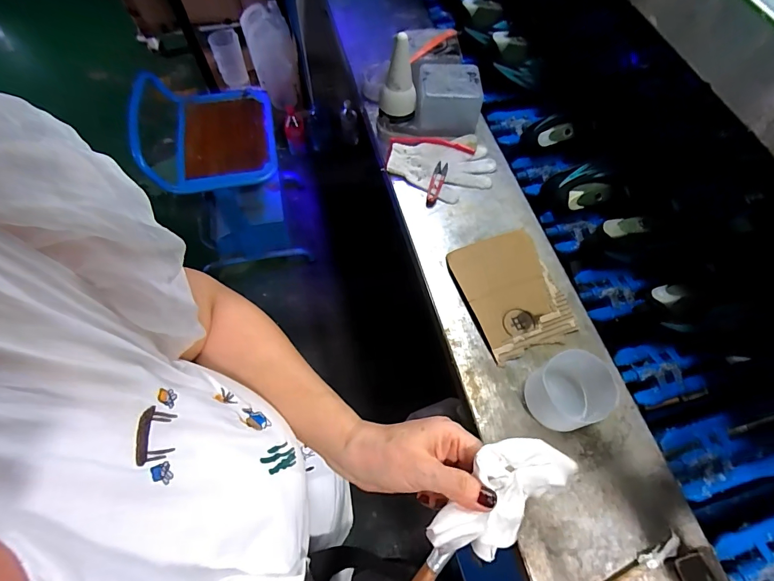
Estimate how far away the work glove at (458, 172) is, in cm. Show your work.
Opposite edges: (386, 171), (494, 160)
Physical size: about 21.0 cm
Apparent size = sqrt((494 - 386)^2 + (171 - 160)^2) = 109 px
Focal length: about 400 px
Distance from the camera = focal length * physical size / apparent size = 400 * 21.0 / 109 = 77.1 cm
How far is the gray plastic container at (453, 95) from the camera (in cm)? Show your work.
Opposite edges: (449, 63), (449, 136)
Physical size: about 14.2 cm
Apparent size = 136 - 63 = 73 px
Distance from the camera = focal length * physical size / apparent size = 400 * 14.2 / 73 = 77.8 cm
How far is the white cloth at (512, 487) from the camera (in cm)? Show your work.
Opposite edges: (544, 441), (447, 552)
Physical size: about 11.1 cm
Apparent size = sqrt((544 - 447)^2 + (552 - 441)^2) = 147 px
Distance from the camera = focal length * physical size / apparent size = 400 * 11.1 / 147 = 30.2 cm
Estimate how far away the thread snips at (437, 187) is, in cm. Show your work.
Opposite edges: (441, 162), (427, 207)
Physical size: about 8.8 cm
Apparent size = sqrt((441 - 427)^2 + (207 - 162)^2) = 47 px
Distance from the camera = focal length * physical size / apparent size = 400 * 8.8 / 47 = 74.9 cm
